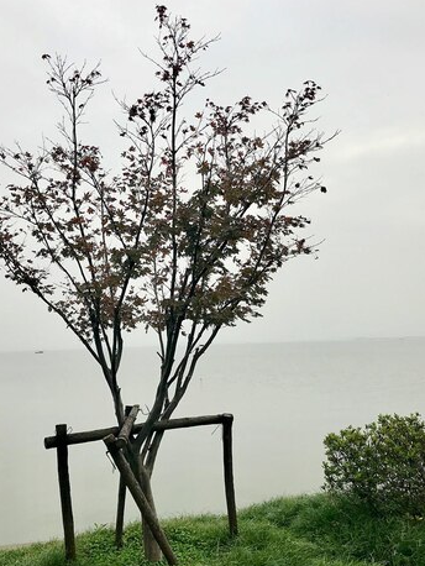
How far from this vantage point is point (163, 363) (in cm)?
465

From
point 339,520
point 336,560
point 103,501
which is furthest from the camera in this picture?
point 103,501

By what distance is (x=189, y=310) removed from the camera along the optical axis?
4531 millimetres

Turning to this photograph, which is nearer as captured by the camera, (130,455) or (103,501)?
(130,455)

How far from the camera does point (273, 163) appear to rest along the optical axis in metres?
4.66

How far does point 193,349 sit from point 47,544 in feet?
9.59

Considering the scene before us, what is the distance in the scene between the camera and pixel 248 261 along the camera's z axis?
4.81m

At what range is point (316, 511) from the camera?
5294 mm

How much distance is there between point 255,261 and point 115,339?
1386 millimetres

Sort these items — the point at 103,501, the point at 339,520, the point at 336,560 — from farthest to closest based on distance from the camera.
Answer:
the point at 103,501, the point at 339,520, the point at 336,560

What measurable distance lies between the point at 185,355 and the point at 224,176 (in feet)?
5.06

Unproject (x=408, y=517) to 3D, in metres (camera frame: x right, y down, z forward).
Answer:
(1.63, 1.96, 4.69)

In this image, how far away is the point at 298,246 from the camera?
4780mm

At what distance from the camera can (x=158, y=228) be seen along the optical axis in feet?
15.0

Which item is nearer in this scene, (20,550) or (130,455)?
(130,455)

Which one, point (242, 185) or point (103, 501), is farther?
point (103, 501)

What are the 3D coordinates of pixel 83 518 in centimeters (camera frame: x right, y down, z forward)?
(-208, 378, 876)

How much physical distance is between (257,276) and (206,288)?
0.48m

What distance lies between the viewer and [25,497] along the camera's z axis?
407 inches

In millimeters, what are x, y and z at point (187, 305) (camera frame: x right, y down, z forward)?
(-206, 183, 4465)

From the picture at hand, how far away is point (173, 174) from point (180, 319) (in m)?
1.21

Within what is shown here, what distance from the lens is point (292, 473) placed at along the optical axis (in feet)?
36.9

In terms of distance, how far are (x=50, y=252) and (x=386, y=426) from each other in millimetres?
3476
